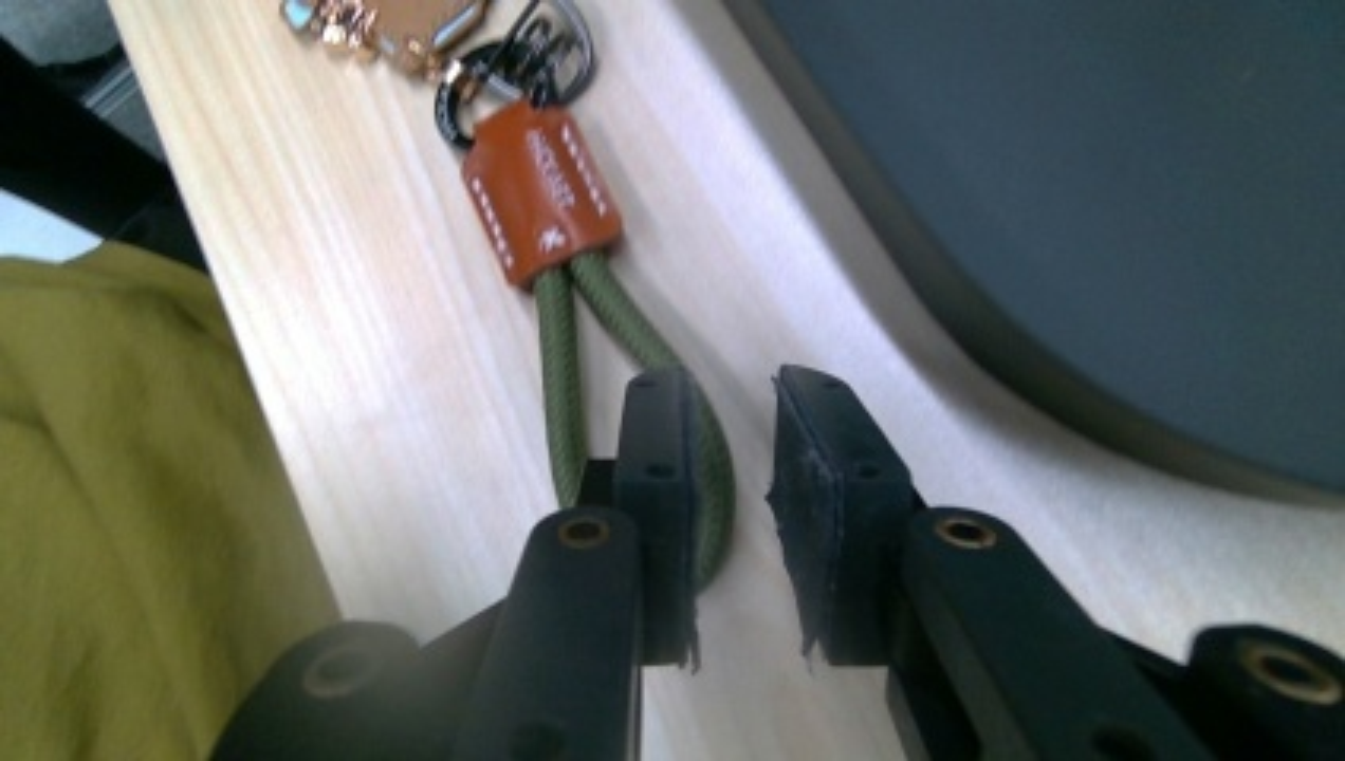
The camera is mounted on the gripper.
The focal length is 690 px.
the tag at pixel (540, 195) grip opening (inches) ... 1.0
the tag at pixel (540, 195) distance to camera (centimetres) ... 13.5
